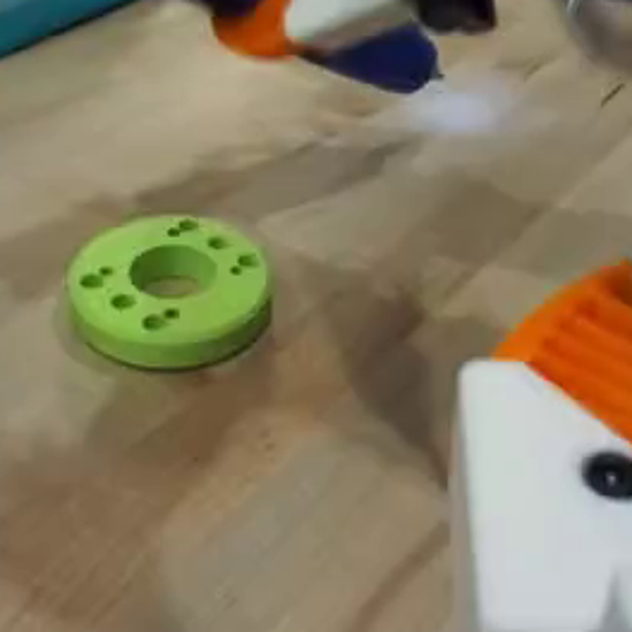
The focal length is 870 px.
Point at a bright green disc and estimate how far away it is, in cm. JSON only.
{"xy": [171, 276], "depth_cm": 41.6}
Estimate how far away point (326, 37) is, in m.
0.360
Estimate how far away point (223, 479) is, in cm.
33.6
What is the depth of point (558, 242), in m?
0.493
